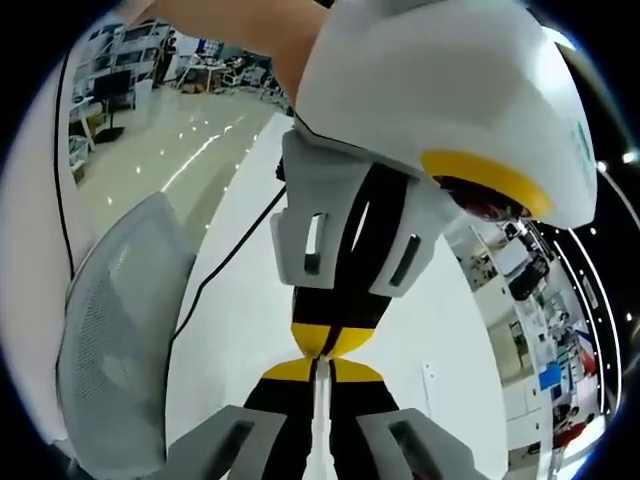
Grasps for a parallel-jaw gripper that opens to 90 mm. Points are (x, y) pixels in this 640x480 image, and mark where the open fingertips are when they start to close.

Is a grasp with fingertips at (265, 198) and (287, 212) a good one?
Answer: Yes

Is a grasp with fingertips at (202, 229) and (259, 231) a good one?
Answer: Yes

